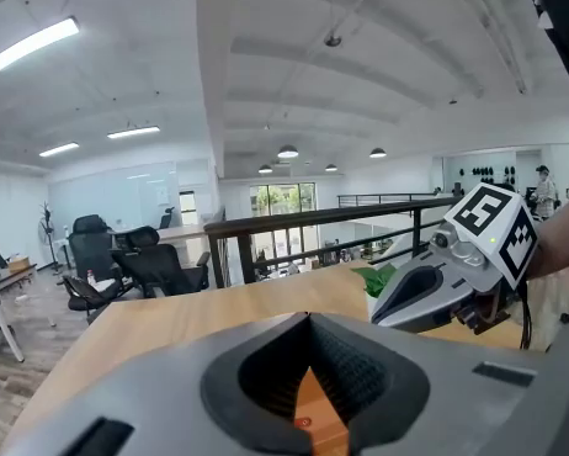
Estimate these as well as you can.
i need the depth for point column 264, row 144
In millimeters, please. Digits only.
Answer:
6491
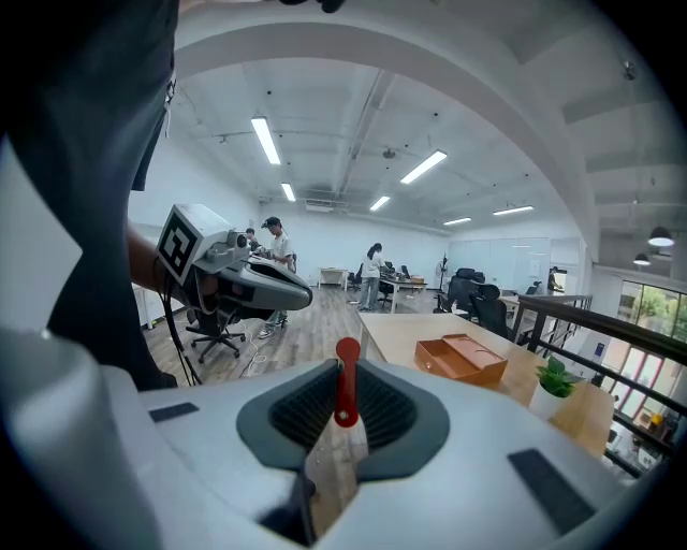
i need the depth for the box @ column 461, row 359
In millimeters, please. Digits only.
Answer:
494
